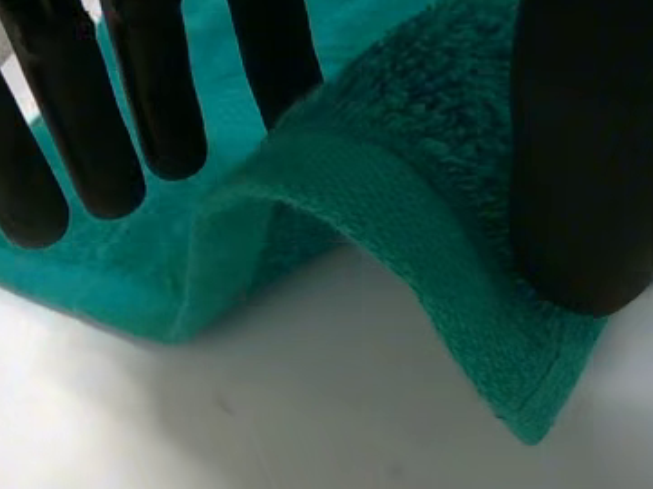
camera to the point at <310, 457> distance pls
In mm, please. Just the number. 145
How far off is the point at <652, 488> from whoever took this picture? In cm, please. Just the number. 11.8
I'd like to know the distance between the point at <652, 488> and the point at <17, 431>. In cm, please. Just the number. 16.6
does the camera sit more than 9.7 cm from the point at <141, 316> Yes.
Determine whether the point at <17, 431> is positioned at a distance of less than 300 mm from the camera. Yes.
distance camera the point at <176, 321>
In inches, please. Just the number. 7.4
